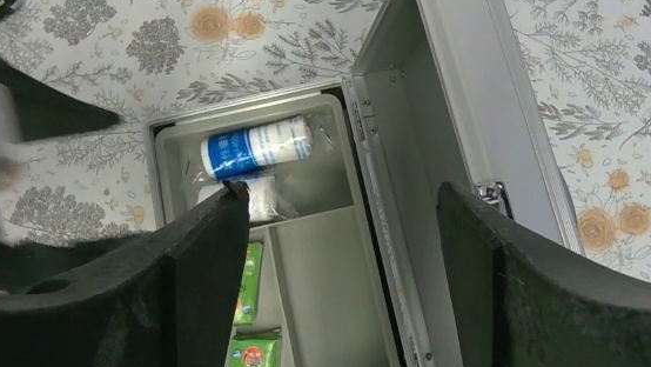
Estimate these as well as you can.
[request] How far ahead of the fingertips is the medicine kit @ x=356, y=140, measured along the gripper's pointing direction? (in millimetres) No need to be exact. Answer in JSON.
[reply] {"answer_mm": 154}
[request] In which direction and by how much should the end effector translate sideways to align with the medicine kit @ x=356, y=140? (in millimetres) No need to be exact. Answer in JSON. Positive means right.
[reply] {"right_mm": 9}
